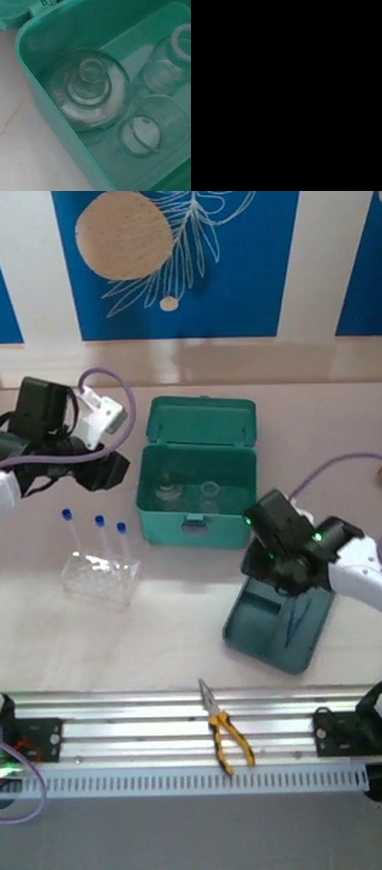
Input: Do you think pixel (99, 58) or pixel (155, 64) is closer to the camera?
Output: It's pixel (99, 58).
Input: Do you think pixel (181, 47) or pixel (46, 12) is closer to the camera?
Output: It's pixel (46, 12).
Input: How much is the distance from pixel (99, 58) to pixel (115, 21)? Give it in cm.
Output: Roughly 7.7cm.
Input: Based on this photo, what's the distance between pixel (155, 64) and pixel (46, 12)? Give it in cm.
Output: The distance is about 12.7cm.
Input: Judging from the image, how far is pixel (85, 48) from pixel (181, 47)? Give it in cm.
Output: ~8.1cm
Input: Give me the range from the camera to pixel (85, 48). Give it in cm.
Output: 29.2cm or so.
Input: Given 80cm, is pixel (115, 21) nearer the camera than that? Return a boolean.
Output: true
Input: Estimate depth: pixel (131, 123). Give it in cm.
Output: About 32.7cm.
